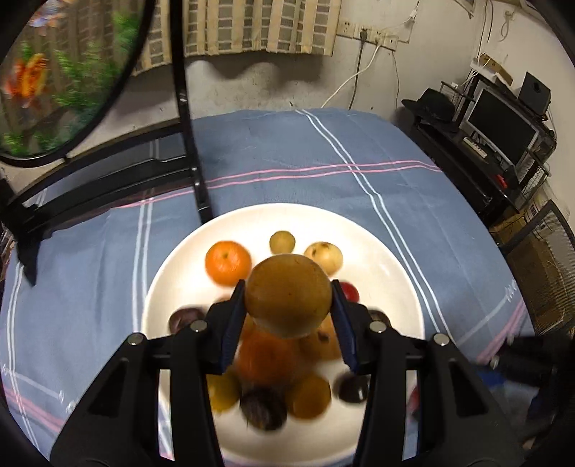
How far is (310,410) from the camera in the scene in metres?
0.120

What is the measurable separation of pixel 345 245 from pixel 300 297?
0.496 feet

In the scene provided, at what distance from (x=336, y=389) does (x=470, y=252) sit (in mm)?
272

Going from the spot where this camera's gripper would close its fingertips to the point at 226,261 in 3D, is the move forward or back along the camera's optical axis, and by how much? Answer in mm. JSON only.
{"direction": "forward", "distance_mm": 57}

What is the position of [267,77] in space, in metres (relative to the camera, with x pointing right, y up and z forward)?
(-0.078, 0.607, 0.742)

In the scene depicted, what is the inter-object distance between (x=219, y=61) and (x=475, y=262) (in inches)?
37.25

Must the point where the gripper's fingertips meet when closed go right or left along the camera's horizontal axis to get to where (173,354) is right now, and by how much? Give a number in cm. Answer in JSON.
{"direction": "left", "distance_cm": 3.9}

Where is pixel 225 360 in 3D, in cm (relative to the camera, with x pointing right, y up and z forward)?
(-2.3, -4.9, 6.8)

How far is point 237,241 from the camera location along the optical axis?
22.5 centimetres

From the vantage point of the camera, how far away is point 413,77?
82.8cm

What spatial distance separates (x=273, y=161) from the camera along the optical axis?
316 millimetres

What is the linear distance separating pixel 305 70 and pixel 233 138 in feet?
2.170

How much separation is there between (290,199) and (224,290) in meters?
0.138

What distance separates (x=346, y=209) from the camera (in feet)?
0.888

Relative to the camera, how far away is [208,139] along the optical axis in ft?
1.148

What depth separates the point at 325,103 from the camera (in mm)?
894

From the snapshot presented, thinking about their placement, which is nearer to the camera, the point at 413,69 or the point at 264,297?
the point at 264,297

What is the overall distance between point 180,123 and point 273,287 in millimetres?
206

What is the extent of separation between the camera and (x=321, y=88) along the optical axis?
2.719ft

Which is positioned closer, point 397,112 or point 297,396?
point 297,396

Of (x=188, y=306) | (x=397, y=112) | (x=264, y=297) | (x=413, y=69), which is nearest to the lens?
(x=264, y=297)

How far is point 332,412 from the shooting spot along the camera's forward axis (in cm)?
14.1

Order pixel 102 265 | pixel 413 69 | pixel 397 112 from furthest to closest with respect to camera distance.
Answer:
pixel 397 112 → pixel 413 69 → pixel 102 265

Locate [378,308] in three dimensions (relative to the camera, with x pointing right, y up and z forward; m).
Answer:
(0.094, -0.083, 0.204)

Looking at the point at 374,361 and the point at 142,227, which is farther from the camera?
the point at 142,227

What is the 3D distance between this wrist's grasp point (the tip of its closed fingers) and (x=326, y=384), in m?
0.090

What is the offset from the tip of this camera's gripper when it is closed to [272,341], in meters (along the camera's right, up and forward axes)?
(-0.011, -0.049, 0.016)
